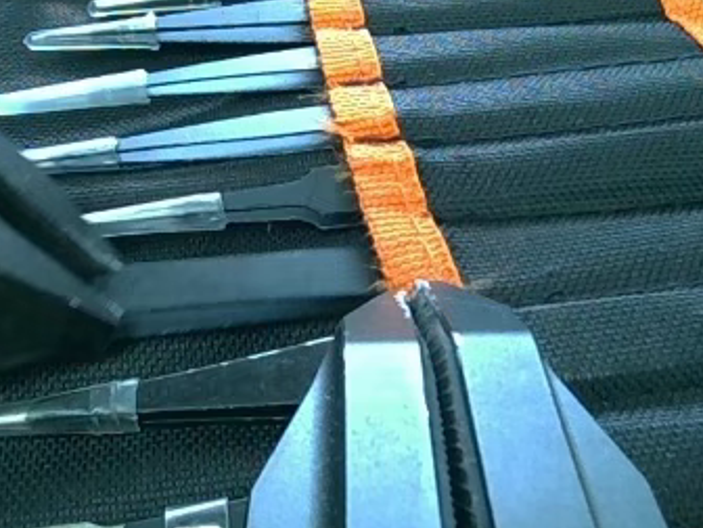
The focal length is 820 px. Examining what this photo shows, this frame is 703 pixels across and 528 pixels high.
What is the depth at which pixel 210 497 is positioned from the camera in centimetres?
9.4

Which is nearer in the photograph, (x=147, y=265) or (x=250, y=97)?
(x=147, y=265)

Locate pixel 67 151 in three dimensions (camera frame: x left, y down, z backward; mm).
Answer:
(45, -18, -130)

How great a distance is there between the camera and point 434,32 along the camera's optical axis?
147mm

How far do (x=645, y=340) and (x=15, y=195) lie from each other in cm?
8.2

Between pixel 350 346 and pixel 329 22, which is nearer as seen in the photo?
pixel 350 346

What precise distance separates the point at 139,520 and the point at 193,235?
4.5 centimetres

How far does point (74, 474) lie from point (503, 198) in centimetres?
7.0

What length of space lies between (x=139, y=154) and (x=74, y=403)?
0.045 m

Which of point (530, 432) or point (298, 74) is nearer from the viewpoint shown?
point (530, 432)

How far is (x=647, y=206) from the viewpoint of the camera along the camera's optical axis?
0.123 metres

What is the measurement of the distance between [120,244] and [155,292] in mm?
15

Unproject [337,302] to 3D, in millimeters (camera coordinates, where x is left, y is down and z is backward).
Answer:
(2, 5, -112)

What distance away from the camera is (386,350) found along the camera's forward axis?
0.080 metres

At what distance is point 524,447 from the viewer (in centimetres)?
6.8

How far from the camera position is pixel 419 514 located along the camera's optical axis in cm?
6.2

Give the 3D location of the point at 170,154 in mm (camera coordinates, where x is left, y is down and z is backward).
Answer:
(29, -17, -129)

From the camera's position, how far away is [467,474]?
2.62 inches

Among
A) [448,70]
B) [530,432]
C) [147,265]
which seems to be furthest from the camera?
[448,70]

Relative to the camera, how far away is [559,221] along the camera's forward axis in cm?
12.1

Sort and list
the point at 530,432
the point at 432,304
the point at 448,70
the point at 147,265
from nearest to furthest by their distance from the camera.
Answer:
the point at 530,432 < the point at 432,304 < the point at 147,265 < the point at 448,70

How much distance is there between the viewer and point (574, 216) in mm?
122

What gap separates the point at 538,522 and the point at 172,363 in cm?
5.9
